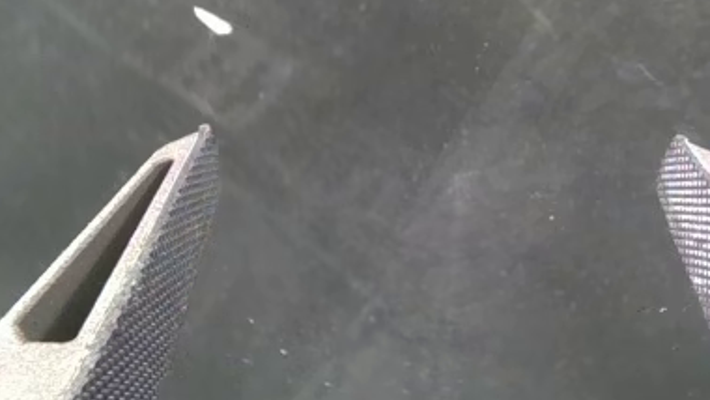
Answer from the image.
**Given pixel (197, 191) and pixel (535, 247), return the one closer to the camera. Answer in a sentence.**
The nearer one is pixel (197, 191).

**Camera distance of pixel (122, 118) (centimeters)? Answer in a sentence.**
It's roughly 29.1 centimeters from the lens.

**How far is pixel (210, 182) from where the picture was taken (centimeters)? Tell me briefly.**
13.1 centimeters.

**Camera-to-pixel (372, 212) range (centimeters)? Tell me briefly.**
Around 26.2 centimeters.

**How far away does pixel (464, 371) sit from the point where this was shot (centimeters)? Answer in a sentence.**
The depth is 23.9 centimeters.

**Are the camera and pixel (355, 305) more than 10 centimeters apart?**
yes

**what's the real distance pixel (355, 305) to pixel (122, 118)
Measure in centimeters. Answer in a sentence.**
I get 14.2 centimeters.

